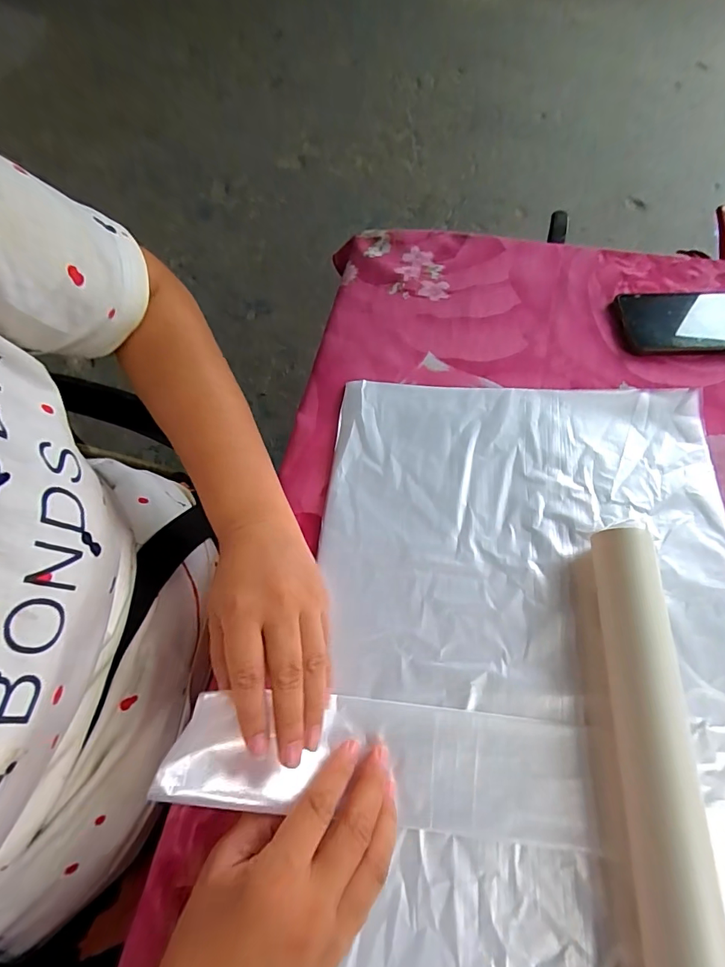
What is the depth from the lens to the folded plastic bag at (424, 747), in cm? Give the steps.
Edge pixels: (171, 747), (587, 797)
Physical size across the view ≈ 24.3 cm
Size in pixels = √((587 − 171)² + (797 − 747)²) = 419 px
Focal length ≈ 440 px
Depth = focal length × physical size / size in pixels = 440 × 24.3 / 419 = 25.5 cm
